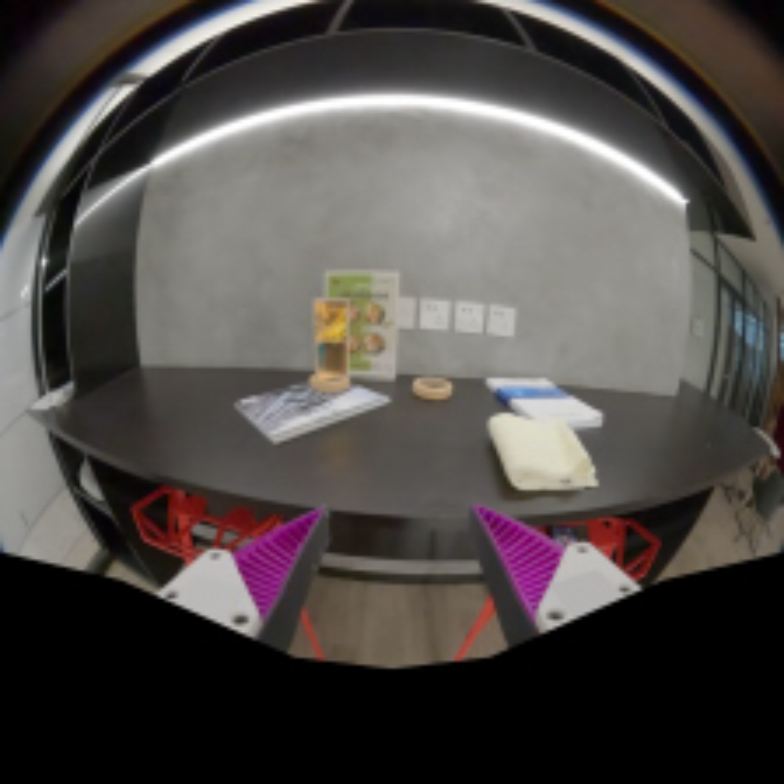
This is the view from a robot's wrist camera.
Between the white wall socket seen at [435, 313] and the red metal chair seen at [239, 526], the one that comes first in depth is the red metal chair.
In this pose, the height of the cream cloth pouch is 5 cm.
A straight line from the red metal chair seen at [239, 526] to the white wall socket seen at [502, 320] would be 93 cm long.
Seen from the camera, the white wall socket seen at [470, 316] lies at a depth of 87 cm.
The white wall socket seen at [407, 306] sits 87 cm from the camera.
